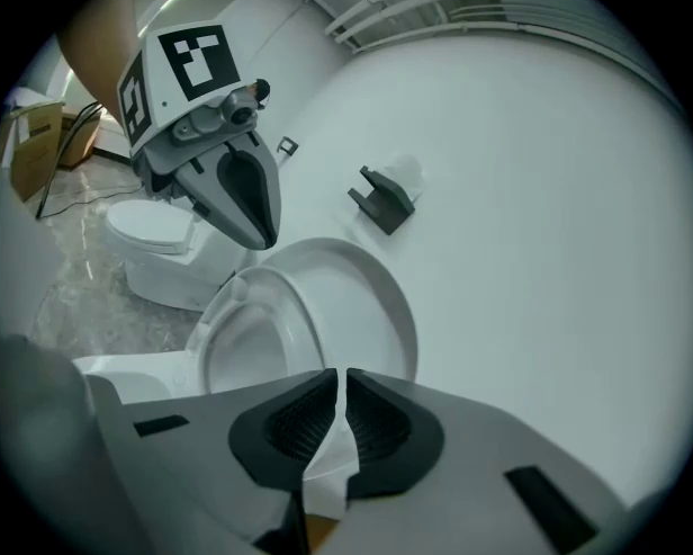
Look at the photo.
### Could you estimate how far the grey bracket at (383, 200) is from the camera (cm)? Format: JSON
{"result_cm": 46.9}

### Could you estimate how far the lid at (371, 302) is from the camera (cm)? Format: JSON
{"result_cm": 23.8}

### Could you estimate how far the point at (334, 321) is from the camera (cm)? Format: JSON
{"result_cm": 25.6}

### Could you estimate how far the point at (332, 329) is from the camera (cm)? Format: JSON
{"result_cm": 25.4}

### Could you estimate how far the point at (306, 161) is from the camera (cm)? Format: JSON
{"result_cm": 90.0}

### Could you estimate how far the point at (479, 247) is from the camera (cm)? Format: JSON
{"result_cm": 31.0}

